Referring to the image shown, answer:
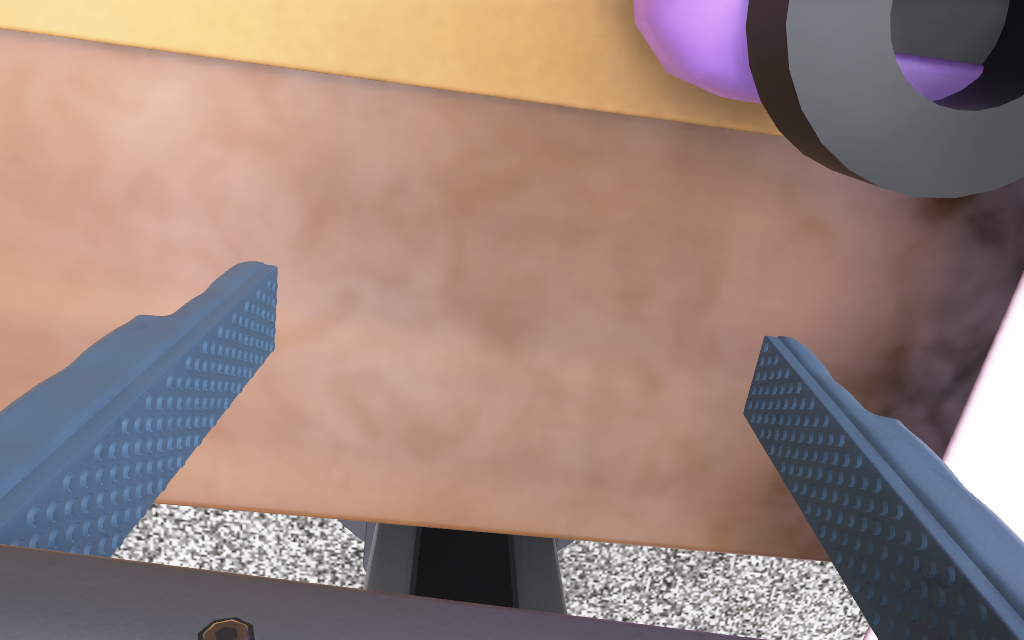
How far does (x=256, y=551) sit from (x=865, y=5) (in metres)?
1.194

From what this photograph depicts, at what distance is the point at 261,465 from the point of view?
279 mm

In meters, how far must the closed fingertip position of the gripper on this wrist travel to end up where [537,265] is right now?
0.056

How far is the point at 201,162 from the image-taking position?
24.2 cm

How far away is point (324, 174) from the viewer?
0.245 meters

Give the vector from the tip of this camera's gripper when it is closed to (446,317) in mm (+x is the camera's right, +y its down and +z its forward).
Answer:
(-24, -7, 55)

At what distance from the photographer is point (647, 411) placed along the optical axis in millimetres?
279

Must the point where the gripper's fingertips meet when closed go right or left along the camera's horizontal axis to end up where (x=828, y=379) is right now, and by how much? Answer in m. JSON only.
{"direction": "right", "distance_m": 0.072}

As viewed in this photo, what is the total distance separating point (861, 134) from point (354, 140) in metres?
0.151

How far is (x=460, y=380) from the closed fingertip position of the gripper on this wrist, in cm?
6.8

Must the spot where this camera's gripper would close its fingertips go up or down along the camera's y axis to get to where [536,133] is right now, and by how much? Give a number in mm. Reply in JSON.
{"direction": "up", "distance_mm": 65}

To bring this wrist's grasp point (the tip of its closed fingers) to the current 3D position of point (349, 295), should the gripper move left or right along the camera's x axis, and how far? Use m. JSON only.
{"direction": "left", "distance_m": 0.056}

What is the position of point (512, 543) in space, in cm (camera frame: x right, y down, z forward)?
(0.1, 26.1, 90.3)

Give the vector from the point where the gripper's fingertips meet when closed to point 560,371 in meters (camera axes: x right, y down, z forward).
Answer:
(0.015, 0.012, 0.064)

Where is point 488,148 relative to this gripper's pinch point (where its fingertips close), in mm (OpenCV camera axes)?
(-9, -60, 36)

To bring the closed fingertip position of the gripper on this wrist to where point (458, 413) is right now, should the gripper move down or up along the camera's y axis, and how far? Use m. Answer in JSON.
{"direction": "down", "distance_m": 0.027}

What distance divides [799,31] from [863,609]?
4.14 inches

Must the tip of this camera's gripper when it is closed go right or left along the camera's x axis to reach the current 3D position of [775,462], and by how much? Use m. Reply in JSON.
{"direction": "right", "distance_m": 0.062}

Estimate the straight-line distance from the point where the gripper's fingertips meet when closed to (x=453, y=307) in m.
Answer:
0.059

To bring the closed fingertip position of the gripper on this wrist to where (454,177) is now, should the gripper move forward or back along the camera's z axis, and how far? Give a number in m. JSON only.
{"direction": "forward", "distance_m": 0.039}
